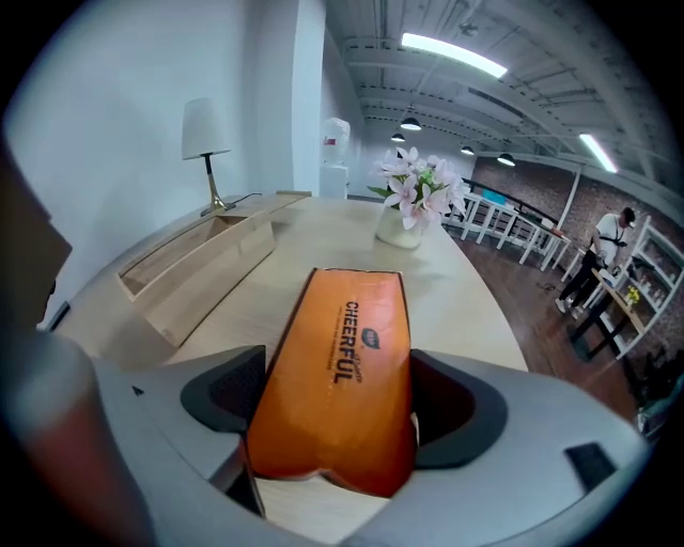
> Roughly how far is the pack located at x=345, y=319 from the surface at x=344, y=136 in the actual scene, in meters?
1.725 meters
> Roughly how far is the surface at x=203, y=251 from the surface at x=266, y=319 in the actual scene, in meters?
0.109 meters
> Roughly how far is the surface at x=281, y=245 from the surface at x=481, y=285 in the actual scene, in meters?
0.402 meters
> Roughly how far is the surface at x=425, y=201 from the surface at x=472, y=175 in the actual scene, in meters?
6.191 meters
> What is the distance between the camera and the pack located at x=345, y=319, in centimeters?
10.3 centimeters
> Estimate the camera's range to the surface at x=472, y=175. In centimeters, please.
382.7 centimeters
